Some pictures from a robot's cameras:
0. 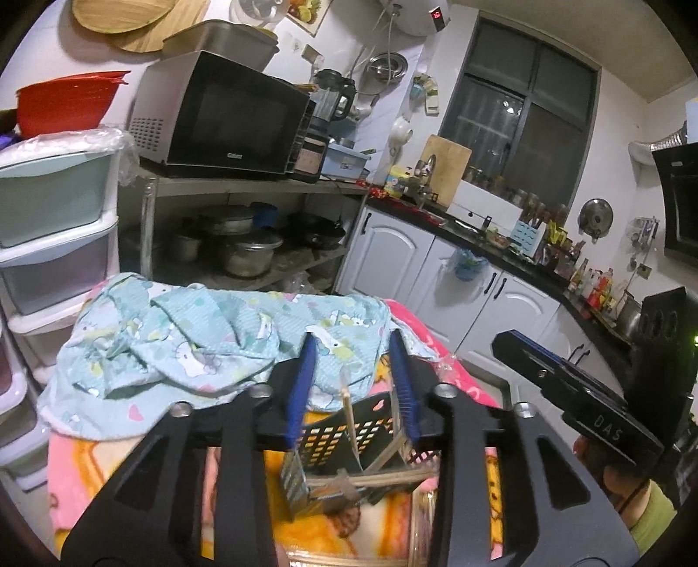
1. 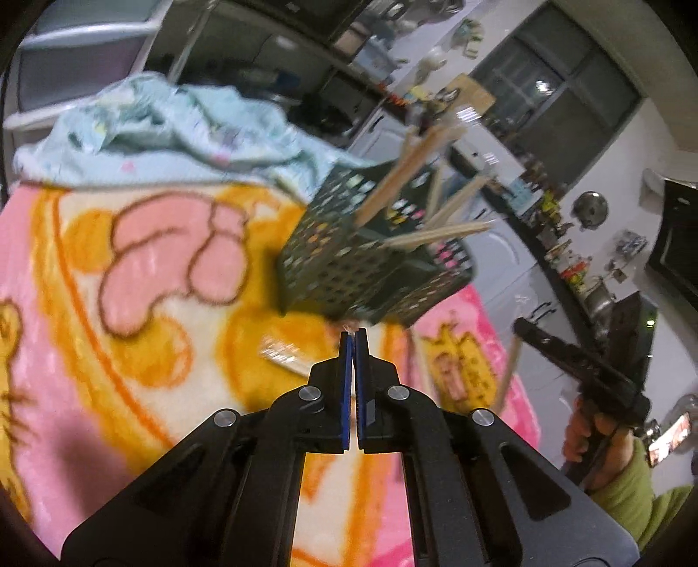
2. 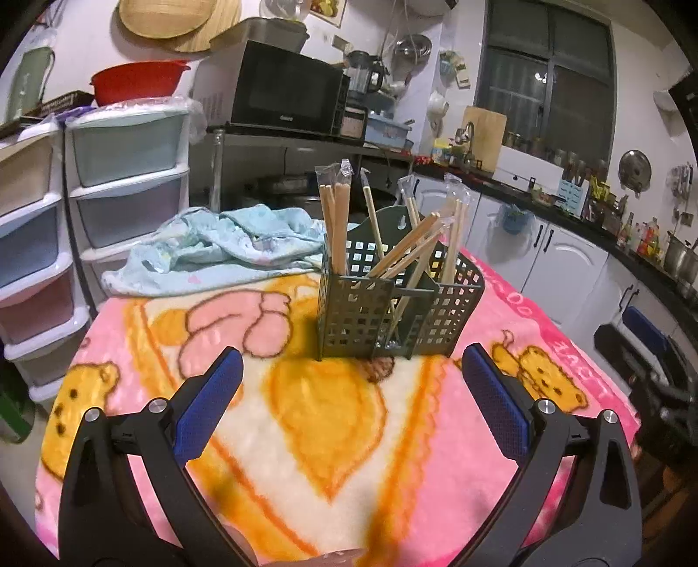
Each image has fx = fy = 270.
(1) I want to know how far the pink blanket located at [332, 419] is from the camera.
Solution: 0.221 metres.
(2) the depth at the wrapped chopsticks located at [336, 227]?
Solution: 0.211 metres.
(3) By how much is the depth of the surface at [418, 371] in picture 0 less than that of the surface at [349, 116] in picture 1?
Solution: 1.240 metres.
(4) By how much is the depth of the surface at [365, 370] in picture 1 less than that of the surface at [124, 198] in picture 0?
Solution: 0.520 metres.
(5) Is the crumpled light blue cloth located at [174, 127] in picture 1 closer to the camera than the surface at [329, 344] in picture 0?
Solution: Yep.
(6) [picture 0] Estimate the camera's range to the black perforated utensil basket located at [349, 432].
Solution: 0.221 metres.
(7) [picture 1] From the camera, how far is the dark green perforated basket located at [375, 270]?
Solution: 0.218 metres.
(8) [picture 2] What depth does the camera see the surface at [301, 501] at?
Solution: 0.147 metres.
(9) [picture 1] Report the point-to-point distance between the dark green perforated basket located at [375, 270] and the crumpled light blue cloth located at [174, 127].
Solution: 0.286 metres.
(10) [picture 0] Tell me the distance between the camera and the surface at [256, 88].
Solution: 0.494 metres.
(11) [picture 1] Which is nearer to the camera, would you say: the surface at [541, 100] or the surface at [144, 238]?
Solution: The surface at [144, 238].
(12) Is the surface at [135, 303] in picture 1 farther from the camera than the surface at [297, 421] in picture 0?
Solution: Yep.
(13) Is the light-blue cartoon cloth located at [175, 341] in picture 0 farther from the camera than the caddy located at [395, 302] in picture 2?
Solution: Yep.
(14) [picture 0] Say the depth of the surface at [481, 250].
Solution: 1.249 metres.
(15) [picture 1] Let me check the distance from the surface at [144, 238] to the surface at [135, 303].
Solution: 0.065 metres.
